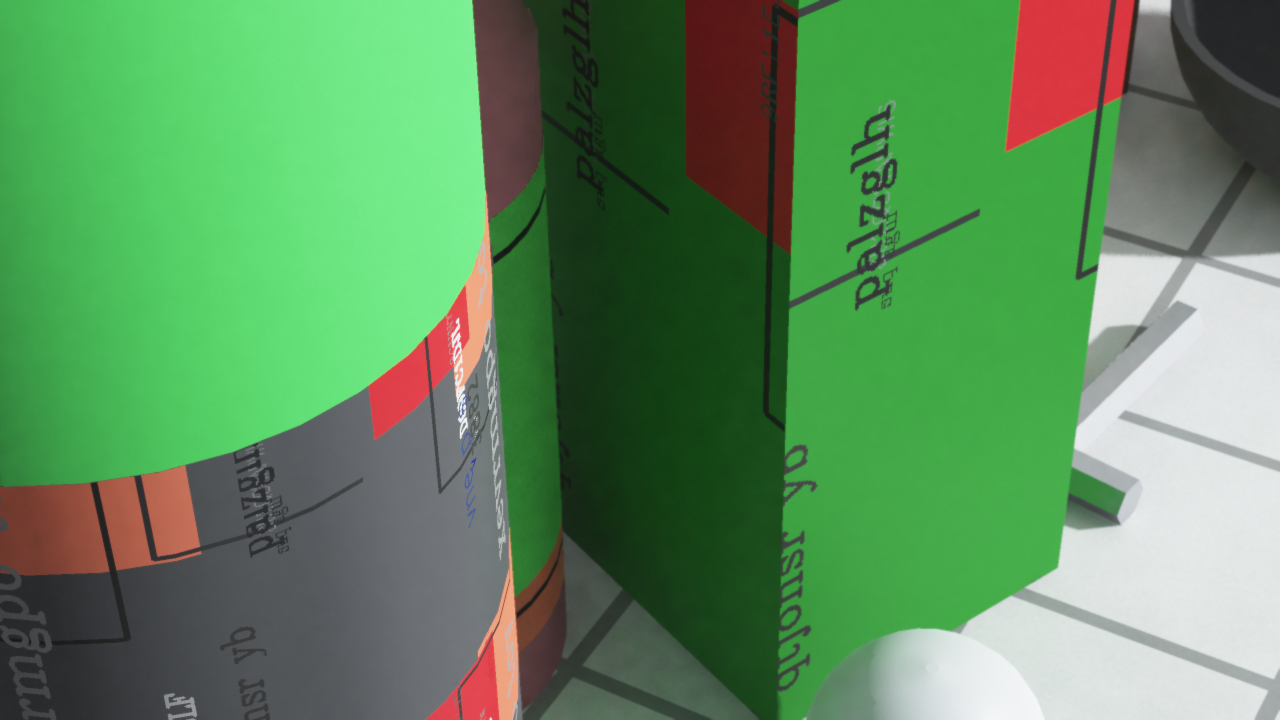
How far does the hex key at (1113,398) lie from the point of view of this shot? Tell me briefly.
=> Around 47.5 cm.
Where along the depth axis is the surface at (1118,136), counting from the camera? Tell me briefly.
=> Roughly 55.8 cm.
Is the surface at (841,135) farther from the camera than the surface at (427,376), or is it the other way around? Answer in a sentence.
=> The more distant is the surface at (841,135).
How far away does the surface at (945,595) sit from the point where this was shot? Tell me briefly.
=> Around 42.9 cm.
